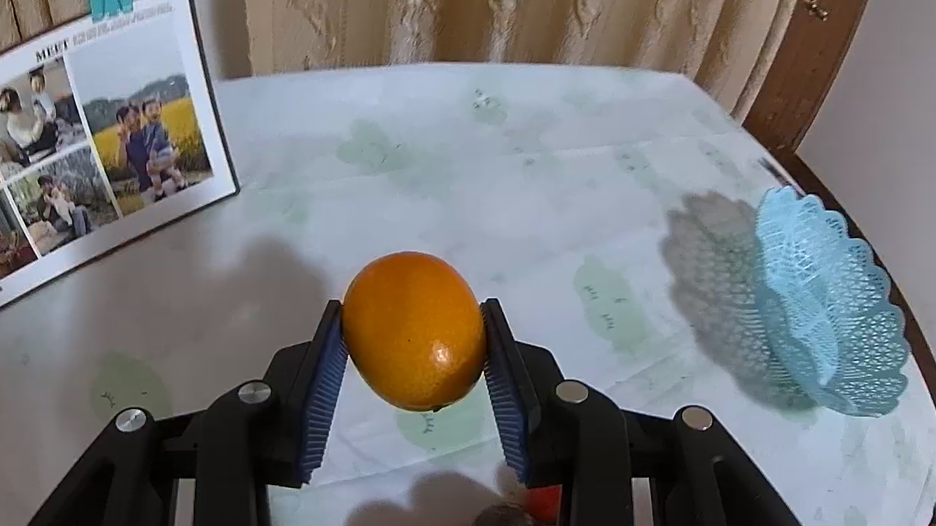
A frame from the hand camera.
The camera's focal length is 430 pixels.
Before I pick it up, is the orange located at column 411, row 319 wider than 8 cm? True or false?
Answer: False
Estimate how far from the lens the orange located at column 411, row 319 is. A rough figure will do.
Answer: The depth is 10 cm.
